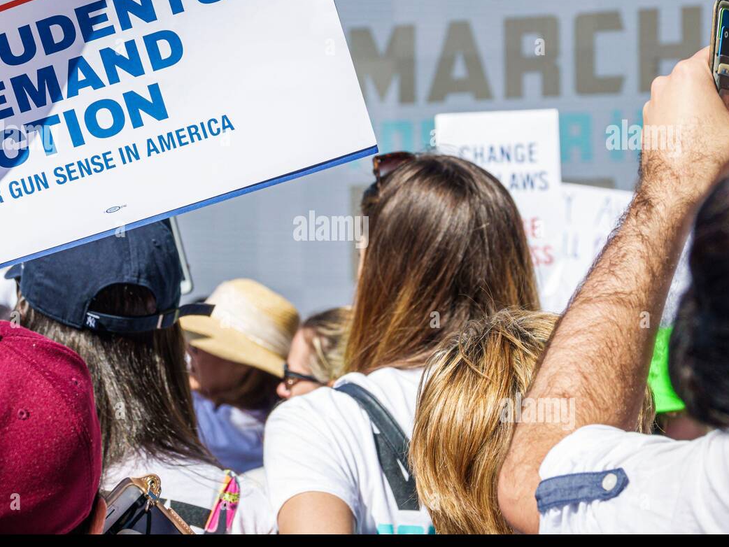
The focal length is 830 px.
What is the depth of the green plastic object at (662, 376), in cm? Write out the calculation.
Endpoints: (659, 327), (673, 412)
Physical size: about 22.1 cm
Apparent size = sqrt((673 - 659)^2 + (412 - 327)^2) = 86 px
Depth = focal length * physical size / apparent size = 830 * 22.1 / 86 = 213.3 cm
